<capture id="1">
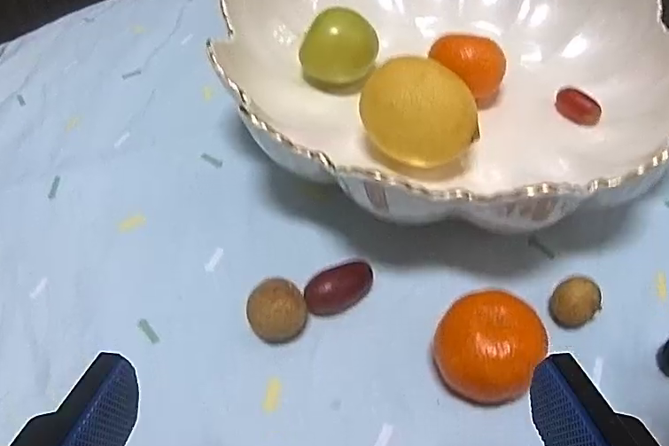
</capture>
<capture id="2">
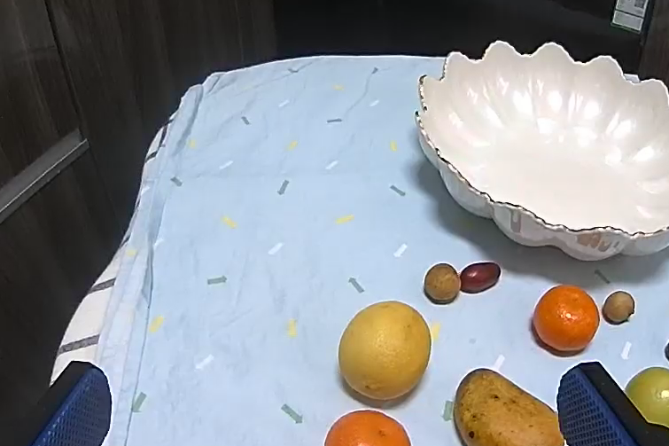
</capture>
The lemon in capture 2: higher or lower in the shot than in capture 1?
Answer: Lower.
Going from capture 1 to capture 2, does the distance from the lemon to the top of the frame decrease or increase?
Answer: Increase.
